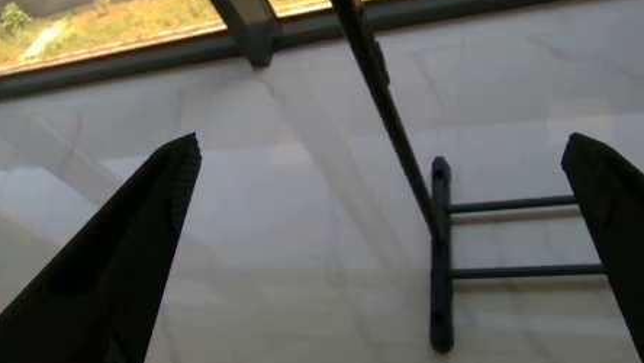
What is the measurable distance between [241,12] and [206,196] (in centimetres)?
40.4

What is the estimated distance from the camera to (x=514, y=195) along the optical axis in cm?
74.1

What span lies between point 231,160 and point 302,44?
1.118 ft

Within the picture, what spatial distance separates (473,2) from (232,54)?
57.1 cm

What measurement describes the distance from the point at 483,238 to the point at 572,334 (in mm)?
170

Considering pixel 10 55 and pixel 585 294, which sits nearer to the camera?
pixel 585 294

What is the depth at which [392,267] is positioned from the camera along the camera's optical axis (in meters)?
0.696

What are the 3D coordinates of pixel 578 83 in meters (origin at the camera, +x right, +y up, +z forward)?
(0.446, 0.171, 0.793)

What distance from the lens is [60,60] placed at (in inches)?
54.89

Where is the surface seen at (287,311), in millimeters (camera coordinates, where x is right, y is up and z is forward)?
(-49, -193, 719)

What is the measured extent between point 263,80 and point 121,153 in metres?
0.360

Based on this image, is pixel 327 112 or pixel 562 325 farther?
pixel 327 112

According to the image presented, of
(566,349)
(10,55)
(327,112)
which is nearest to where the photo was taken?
(566,349)

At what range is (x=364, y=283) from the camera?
69.8 cm

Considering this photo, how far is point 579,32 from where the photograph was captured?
33.50 inches

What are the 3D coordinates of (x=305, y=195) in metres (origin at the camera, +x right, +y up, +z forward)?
(-0.027, -0.022, 0.826)

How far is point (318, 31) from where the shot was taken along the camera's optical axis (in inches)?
41.64

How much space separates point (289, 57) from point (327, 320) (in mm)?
619

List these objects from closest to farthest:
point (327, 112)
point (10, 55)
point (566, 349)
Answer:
point (566, 349), point (327, 112), point (10, 55)

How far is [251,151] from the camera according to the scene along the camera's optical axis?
0.932 meters

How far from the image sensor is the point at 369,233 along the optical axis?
0.740 metres

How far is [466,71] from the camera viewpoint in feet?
2.931

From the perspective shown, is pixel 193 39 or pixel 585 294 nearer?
pixel 585 294
